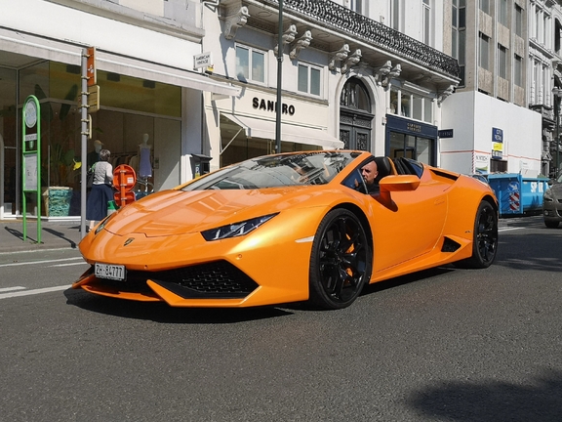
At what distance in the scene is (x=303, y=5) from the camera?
19.5 metres

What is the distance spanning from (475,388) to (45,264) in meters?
5.86

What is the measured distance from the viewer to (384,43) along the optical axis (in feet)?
78.2

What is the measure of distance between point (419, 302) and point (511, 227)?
10419mm

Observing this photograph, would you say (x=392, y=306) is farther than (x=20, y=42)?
No

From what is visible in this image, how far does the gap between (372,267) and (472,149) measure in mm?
26500

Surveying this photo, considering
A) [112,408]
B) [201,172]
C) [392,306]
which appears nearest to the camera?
[112,408]

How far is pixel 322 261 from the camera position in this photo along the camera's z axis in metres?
3.98

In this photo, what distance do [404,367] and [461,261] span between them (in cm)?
361

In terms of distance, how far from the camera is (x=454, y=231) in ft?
18.7

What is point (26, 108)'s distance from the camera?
32.6 feet

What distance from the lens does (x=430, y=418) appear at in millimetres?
2301

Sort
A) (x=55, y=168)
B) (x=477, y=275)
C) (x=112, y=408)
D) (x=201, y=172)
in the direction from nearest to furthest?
(x=112, y=408) < (x=477, y=275) < (x=55, y=168) < (x=201, y=172)

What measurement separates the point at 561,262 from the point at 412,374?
4.97 meters

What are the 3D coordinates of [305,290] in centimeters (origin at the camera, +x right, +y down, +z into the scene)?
(16, 51, 386)

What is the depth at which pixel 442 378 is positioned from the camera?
9.07ft

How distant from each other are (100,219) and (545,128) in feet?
125

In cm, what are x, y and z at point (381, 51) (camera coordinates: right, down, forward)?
(389, -622, 2328)

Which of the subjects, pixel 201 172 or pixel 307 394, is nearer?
pixel 307 394

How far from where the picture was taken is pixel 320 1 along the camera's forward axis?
20343 mm

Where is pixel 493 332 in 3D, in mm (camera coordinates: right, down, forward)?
(1284, 735, 3630)

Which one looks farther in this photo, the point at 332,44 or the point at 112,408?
the point at 332,44

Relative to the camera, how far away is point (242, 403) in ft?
7.91
